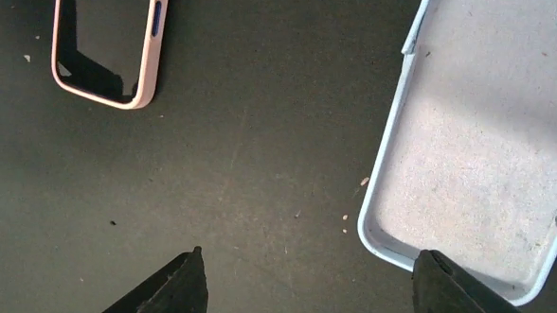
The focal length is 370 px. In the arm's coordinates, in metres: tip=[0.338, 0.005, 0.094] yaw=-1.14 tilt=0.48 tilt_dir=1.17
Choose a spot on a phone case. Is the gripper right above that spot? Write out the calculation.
Phone case: pixel (494, 141)
Where the gripper would land: (366, 197)
Error right in the image: about 0.051 m
Error up in the image: about 0.027 m
Image right, in the arm's axes = (cos(yaw), sin(yaw)) = (cos(-1.14), sin(-1.14)) = (0.418, -0.909)
Image up, in the arm's axes = (-sin(yaw), cos(yaw)) = (0.909, 0.418)
Move = error right * image right + error up * image up = 0.051 * (0.418, -0.909) + 0.027 * (0.909, 0.418) = (0.046, -0.035) m
Goal = tip + move = (0.338, 0.005) + (0.046, -0.035) = (0.384, -0.030) m
Length of the move = sqrt(0.046^2 + (-0.035)^2) = 0.058 m
Lined up (within 0.02 m)? 0.058 >= 0.02, so no
